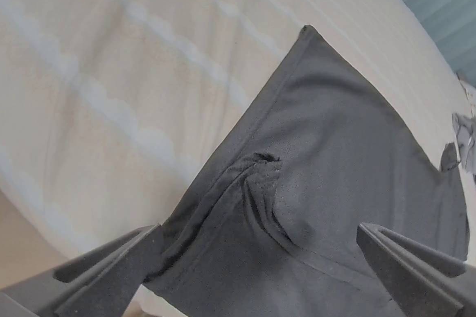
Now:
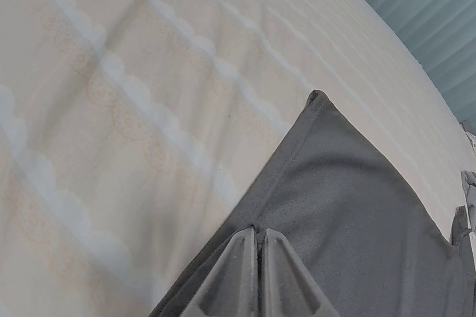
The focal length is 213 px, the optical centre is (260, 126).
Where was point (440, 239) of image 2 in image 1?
[428, 164]
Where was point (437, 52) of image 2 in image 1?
[430, 1]
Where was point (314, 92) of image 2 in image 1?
[305, 27]
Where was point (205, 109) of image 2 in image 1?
[216, 38]
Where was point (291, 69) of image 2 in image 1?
[283, 8]
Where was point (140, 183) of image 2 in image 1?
[173, 91]
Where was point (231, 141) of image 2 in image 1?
[239, 61]
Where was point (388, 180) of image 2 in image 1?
[375, 102]
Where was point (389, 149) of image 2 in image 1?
[376, 79]
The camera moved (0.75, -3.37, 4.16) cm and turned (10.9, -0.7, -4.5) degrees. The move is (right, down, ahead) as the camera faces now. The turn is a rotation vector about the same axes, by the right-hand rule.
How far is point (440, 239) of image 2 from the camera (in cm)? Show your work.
Match in image 1: (428, 164)
Lens distortion: too large to triangulate
Depth by eye ≈ 24.9 cm
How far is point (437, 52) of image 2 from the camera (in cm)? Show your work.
Match in image 1: (430, 1)
Lens distortion: too large to triangulate
Depth by eye ≈ 115.7 cm
